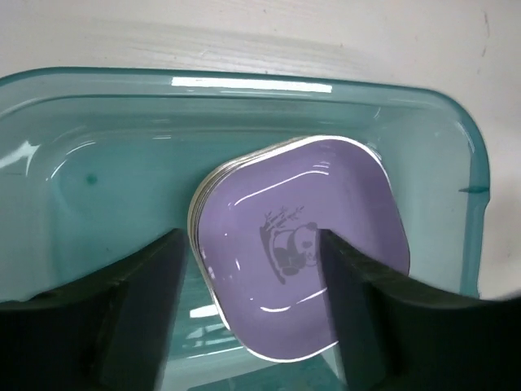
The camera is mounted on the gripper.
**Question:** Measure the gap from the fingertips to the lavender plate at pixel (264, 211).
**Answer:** 9.6 centimeters

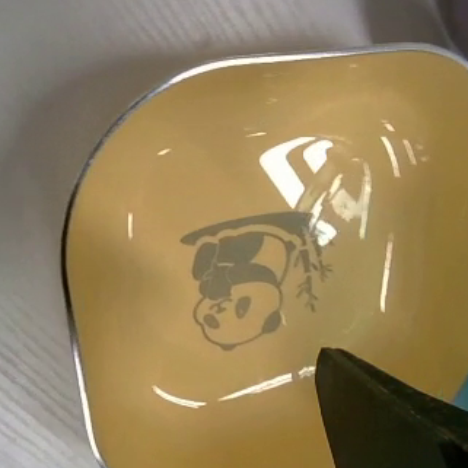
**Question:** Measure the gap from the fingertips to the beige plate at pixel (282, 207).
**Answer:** 7.9 centimeters

